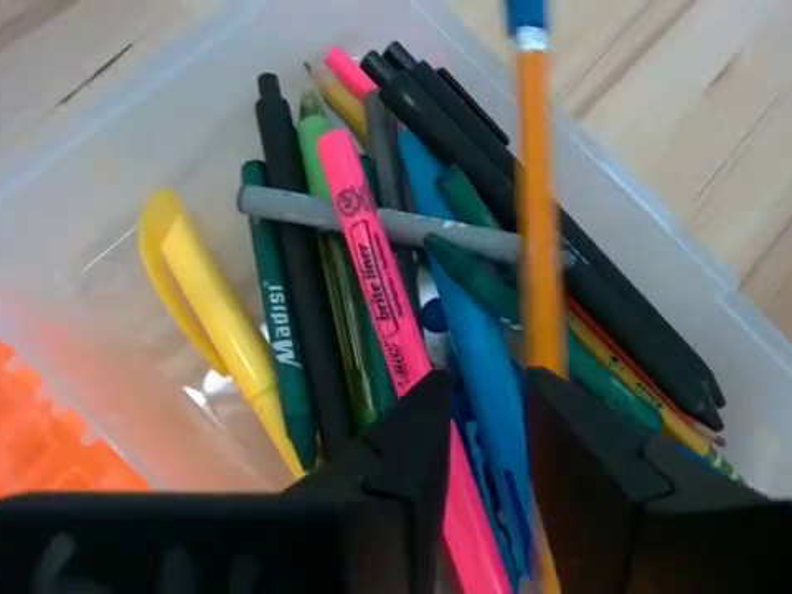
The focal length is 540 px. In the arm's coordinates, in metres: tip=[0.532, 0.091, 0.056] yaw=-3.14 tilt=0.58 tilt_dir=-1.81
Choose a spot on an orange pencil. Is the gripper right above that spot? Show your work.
Orange pencil: at (535, 198)
Spot straight below the gripper: (469, 399)
Offset right in the image ~ 0.013 m
Offset up in the image ~ 0.046 m
Image right, in the arm's axes = (cos(yaw), sin(yaw)) = (cos(-3.14), sin(-3.14)) = (-1.000, -0.002)
Image up, in the arm's axes = (-sin(yaw), cos(yaw)) = (0.002, -1.000)
Move = offset right * image right + offset up * image up = 0.013 * (-1.000, -0.002) + 0.046 * (0.002, -1.000) = (-0.013, -0.046) m
New position = tip + move = (0.532, 0.091) + (-0.013, -0.046) = (0.519, 0.045) m
Distance to move = sqrt((-0.013)**2 + (-0.046)**2) = 0.048 m
Lined up (within 0.02 m)? 0.048 >= 0.02, so no
